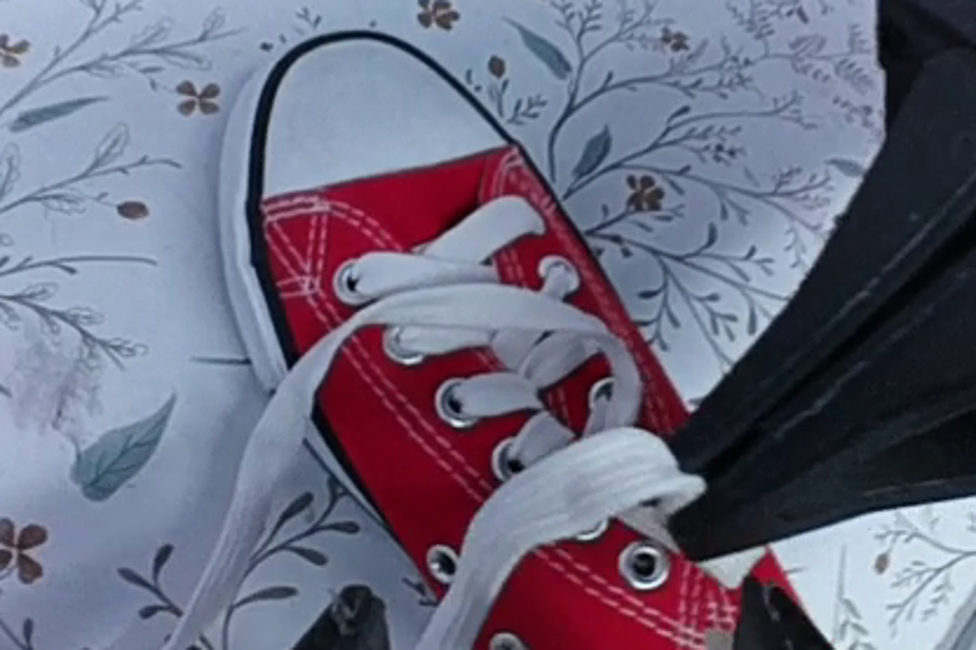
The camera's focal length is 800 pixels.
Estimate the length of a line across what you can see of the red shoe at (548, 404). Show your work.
Real size ≈ 7.0 cm
Endpoints: (350, 482), (658, 362)
Size in pixels = √((658 − 350)² + (482 − 362)²) = 331 px
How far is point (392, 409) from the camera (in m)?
0.146
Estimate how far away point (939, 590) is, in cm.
23.2
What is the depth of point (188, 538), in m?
0.154
